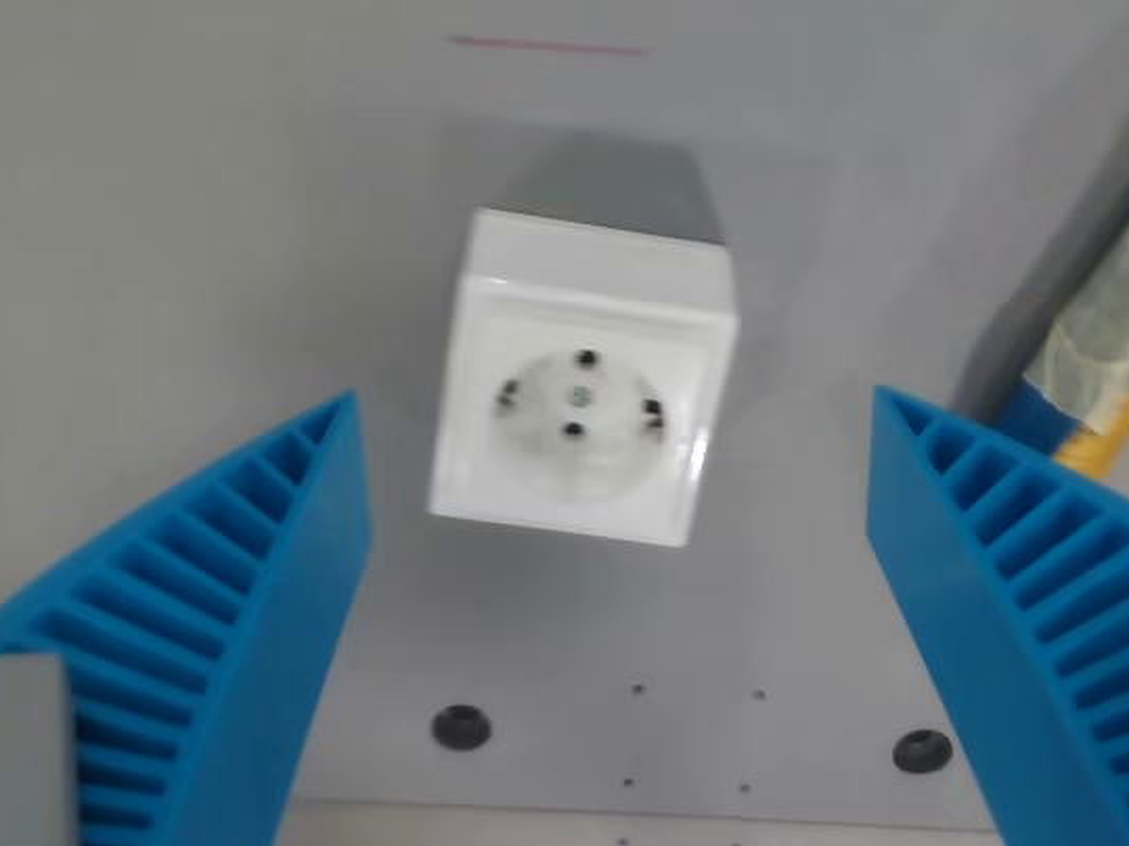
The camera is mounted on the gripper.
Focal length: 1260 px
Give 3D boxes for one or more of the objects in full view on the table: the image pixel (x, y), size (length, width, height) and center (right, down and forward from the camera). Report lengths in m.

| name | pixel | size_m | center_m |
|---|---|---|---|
| white power socket | [587, 367] | [0.063, 0.061, 0.050] | [0.004, -0.013, 0.307] |

